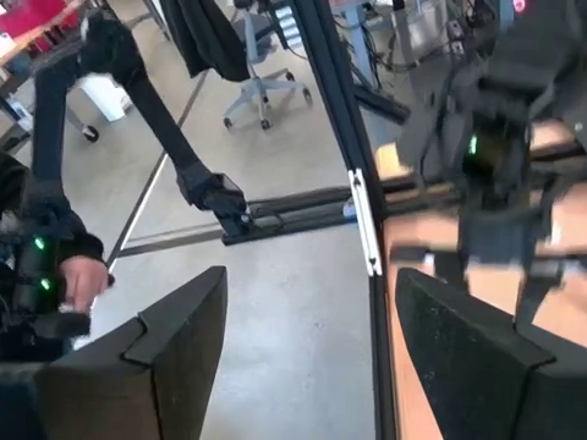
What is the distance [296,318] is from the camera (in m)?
1.60

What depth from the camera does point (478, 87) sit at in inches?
13.06

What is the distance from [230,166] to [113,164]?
4.387 feet

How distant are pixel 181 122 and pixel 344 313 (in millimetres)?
2446

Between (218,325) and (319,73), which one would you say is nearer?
(218,325)

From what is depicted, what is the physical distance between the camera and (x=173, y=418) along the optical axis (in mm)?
67

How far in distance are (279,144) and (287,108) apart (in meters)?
0.44

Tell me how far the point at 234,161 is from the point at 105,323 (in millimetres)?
1235

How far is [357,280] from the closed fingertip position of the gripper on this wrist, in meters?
1.55

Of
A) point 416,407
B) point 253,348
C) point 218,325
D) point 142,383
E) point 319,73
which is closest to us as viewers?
point 142,383

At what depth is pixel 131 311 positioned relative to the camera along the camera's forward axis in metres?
1.98

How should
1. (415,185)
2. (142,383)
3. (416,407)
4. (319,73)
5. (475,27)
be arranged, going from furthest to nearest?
(475,27), (415,185), (319,73), (416,407), (142,383)

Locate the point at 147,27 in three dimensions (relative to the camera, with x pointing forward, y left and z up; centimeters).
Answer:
(510.2, 192.3, 253.1)

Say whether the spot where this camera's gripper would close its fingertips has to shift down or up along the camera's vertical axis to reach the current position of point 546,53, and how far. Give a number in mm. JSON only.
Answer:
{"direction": "up", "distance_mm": 152}

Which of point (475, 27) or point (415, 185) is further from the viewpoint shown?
point (475, 27)

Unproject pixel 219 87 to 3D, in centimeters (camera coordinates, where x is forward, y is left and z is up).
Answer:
(357.1, 67.5, 120.5)

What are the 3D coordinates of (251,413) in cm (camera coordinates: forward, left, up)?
(139.1, 15.0, -68.1)

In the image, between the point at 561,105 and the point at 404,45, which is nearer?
the point at 561,105

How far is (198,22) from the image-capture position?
2.12 metres

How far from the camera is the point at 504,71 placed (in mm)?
338

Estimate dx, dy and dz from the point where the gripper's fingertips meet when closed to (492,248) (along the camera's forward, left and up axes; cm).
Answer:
(22.1, -15.6, -0.6)

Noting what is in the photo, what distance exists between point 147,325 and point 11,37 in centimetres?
438.5

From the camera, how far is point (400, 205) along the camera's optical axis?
64.0 cm

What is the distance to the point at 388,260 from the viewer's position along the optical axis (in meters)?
0.59

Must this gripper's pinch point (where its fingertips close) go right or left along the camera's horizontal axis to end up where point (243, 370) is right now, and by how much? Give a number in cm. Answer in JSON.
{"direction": "left", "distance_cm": 19.8}

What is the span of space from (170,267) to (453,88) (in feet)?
6.51

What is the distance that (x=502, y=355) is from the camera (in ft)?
0.21
